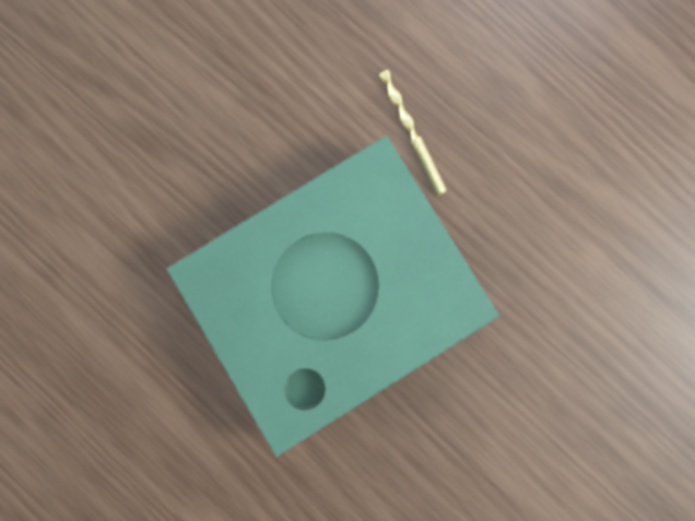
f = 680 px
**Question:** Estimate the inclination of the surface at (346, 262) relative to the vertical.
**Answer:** about 90°

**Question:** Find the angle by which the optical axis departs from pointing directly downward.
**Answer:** about 6°

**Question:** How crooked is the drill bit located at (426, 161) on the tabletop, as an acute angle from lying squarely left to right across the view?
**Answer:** about 65°

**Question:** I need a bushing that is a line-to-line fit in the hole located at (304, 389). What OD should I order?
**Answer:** about 1.4 cm

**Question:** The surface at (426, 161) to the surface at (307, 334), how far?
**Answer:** about 8.2 cm

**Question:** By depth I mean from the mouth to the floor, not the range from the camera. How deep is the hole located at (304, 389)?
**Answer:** about 0.8 cm

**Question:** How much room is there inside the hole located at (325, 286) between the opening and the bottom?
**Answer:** about 0.4 cm

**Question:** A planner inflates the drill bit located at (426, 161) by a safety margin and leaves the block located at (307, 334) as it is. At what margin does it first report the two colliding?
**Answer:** about 0.7 cm

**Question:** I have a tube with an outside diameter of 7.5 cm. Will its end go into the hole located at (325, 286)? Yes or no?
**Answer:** no

